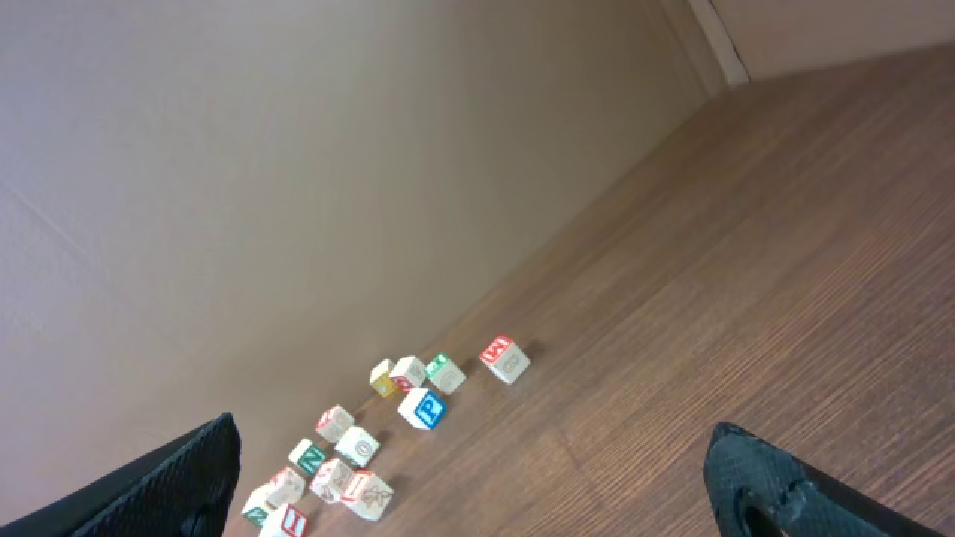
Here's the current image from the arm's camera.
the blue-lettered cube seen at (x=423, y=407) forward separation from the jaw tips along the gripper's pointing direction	314 mm.
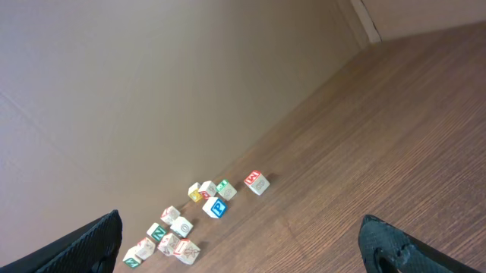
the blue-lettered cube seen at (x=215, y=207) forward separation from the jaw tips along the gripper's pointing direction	314 mm.
